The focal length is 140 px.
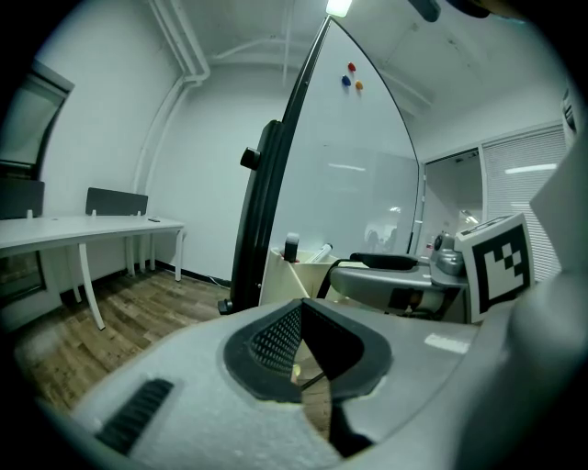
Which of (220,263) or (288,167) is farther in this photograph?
(220,263)

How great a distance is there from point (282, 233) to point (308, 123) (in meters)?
0.18

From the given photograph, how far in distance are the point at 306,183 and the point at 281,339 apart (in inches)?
7.80

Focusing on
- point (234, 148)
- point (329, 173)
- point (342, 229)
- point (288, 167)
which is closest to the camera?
point (288, 167)

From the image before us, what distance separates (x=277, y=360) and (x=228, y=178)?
1854 mm

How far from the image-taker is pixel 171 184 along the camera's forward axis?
1436mm

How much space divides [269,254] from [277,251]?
0.039 ft

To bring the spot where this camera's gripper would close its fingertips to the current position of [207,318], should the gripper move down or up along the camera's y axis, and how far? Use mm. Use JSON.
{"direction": "down", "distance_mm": 762}

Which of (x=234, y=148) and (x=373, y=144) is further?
(x=234, y=148)

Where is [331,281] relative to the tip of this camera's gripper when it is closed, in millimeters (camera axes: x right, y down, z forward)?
(28, -3, 29)

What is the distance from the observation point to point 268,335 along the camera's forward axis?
6.8cm

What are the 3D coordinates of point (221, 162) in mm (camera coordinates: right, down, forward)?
(-939, -892, 1509)

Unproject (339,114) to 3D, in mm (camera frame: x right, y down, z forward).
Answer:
(87, -242, 222)

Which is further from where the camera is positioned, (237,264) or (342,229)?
(342,229)

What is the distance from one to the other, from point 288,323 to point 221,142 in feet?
6.88

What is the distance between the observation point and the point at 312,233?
233 mm

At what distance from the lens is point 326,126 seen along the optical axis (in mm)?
209

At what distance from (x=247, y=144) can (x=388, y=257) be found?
1928 millimetres

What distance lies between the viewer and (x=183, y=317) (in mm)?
963

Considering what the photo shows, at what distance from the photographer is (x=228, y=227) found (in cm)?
161.1

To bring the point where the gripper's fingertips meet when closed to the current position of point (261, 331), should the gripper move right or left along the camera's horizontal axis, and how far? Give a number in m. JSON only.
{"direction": "left", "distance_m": 0.027}

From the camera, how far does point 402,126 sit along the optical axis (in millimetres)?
520

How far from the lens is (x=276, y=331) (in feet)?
0.24

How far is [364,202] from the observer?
1.055 feet

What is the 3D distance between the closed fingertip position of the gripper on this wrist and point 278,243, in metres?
0.10

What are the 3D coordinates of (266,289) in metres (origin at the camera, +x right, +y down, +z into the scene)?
(-0.041, 0.077, 0.179)

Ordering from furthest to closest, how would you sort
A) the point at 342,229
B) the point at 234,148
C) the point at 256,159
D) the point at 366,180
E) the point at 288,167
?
the point at 234,148
the point at 366,180
the point at 342,229
the point at 288,167
the point at 256,159
